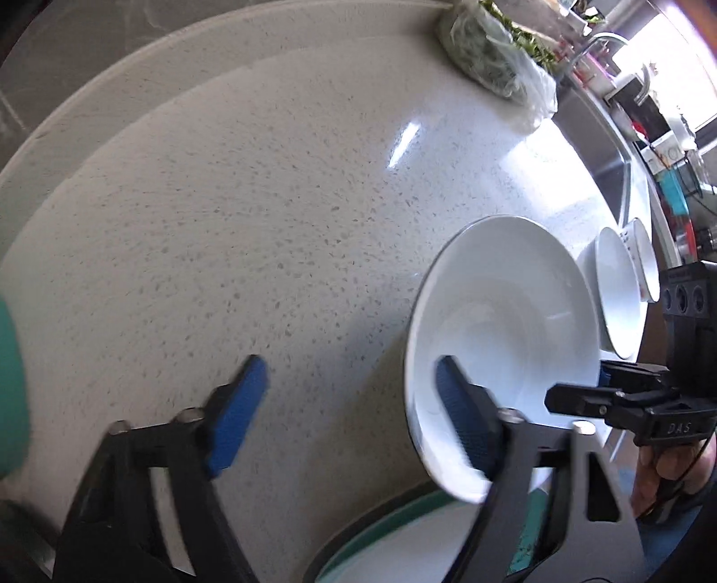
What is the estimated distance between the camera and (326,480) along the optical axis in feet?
0.456

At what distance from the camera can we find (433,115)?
22.8cm

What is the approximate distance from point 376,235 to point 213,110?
0.166 meters

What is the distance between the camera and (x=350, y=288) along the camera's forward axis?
166mm

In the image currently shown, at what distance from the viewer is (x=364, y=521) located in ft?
0.454

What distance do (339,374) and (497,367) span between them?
11.2cm

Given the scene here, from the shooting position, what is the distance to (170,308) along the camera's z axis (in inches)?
5.37

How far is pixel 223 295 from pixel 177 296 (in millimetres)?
29

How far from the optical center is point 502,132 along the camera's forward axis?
0.259 m

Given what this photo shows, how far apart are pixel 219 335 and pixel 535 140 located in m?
0.444

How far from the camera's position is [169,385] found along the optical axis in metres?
0.127

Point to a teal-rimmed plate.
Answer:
(403,538)

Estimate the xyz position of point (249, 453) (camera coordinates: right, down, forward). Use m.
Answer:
(-0.057, 0.090, 0.131)

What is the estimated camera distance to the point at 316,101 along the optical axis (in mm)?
190

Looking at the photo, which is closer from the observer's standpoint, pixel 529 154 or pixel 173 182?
pixel 173 182

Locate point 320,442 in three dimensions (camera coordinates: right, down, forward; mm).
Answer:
(-17, 85, 143)

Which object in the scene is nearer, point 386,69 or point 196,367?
point 196,367

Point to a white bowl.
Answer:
[506,340]

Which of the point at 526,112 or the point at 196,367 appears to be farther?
the point at 526,112
